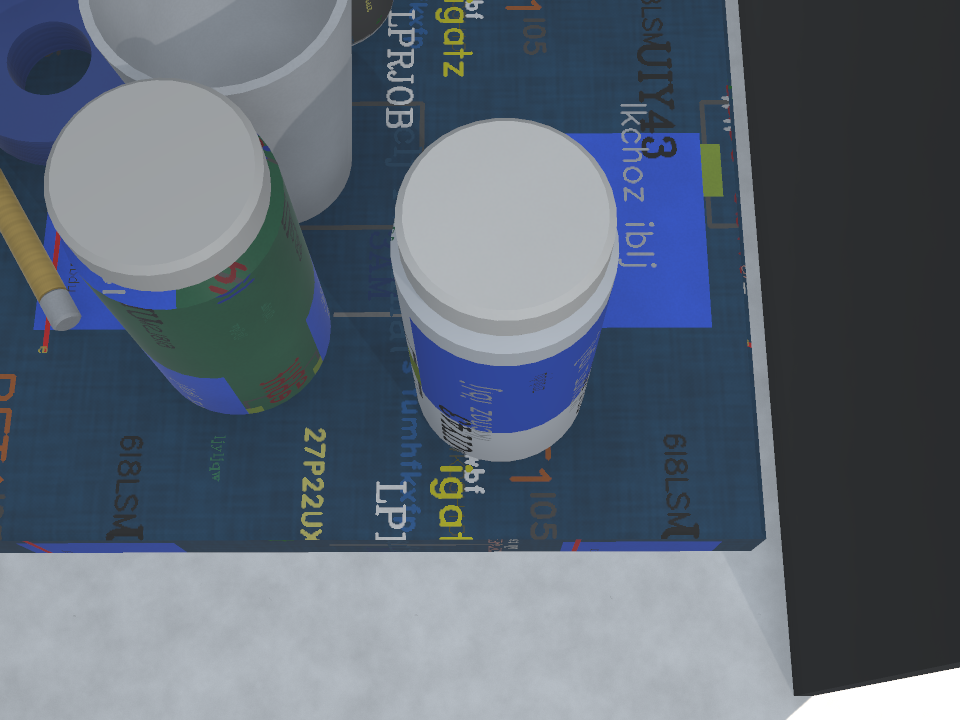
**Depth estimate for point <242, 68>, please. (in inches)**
17.7 inches

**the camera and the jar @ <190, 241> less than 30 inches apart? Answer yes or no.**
Yes

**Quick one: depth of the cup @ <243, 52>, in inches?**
17.4 inches

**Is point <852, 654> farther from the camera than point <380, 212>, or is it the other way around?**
Point <852, 654>

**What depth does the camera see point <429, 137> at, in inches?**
18.4 inches

